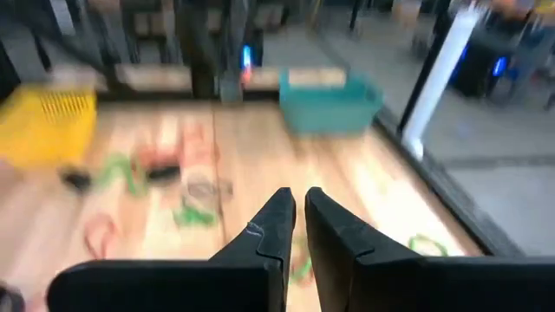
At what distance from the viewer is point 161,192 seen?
1.363ft

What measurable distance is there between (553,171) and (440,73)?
4.048ft

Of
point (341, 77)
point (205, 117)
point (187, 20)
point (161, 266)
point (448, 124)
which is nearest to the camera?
point (161, 266)

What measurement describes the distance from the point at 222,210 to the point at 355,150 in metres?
0.283

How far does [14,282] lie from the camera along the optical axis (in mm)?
298

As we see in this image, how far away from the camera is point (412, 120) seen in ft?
6.180

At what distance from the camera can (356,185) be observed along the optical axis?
469 millimetres

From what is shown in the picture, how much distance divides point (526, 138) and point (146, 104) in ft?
9.665

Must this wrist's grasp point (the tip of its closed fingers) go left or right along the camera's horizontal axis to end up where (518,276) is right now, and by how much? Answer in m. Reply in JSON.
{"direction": "right", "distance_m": 0.020}

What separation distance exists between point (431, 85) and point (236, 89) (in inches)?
60.18

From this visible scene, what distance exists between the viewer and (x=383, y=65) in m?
3.243

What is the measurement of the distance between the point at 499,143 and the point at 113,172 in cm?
272.5

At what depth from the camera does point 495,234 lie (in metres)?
0.393

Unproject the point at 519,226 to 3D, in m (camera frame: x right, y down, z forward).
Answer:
(1.361, 0.412, 1.565)

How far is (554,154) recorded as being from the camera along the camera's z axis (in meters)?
2.185

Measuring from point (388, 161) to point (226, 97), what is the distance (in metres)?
0.367

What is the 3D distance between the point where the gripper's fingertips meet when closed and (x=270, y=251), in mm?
50

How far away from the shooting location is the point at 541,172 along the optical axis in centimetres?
198.8

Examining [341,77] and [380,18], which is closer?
[341,77]

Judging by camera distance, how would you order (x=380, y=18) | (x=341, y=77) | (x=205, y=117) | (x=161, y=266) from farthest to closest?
1. (x=380, y=18)
2. (x=341, y=77)
3. (x=205, y=117)
4. (x=161, y=266)

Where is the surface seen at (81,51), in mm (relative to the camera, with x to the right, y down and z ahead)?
(-360, -187, 516)

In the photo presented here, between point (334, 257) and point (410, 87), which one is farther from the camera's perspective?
point (410, 87)

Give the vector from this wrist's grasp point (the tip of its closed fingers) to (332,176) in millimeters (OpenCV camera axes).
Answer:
(85, 21, 370)

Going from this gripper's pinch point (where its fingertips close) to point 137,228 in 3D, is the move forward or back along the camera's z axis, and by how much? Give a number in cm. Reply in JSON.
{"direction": "forward", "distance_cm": 25.5}

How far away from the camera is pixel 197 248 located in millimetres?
351

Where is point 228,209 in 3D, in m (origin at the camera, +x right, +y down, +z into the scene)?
(-0.068, 0.080, 0.404)

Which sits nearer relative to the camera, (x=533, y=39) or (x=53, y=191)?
(x=53, y=191)
